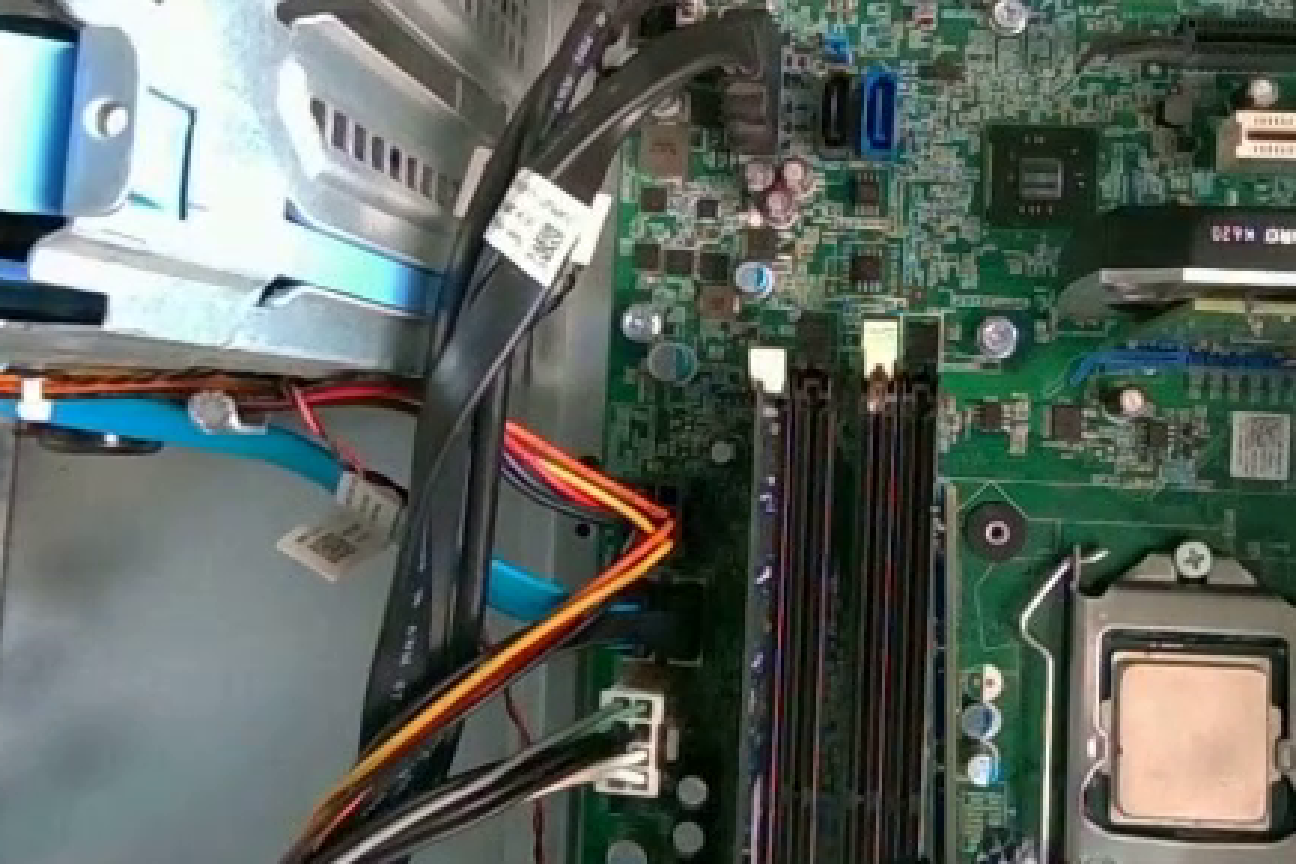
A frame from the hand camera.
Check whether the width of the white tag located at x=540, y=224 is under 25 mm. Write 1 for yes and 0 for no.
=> 1
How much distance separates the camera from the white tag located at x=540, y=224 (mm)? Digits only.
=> 174
